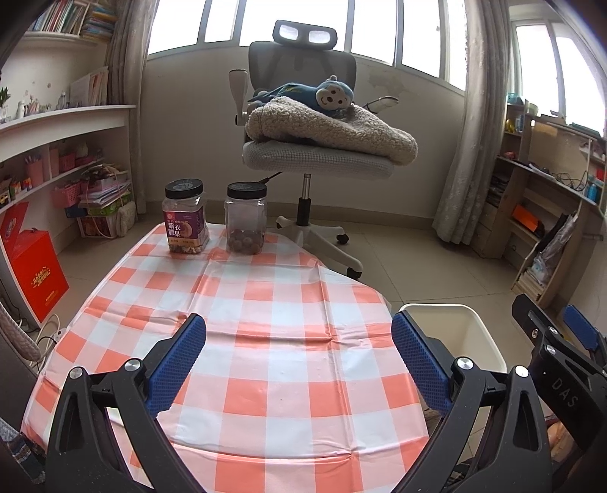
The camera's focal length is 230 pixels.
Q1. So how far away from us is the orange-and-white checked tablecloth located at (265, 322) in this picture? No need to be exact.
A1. Approx. 38 cm

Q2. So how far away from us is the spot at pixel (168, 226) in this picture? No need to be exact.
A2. Approx. 49 cm

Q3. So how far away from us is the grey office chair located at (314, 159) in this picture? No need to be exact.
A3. Approx. 58 cm

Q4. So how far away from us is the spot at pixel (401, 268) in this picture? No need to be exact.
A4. Approx. 108 cm

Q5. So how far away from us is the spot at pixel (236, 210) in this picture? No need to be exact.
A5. Approx. 51 cm

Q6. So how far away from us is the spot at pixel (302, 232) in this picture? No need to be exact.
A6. Approx. 95 cm

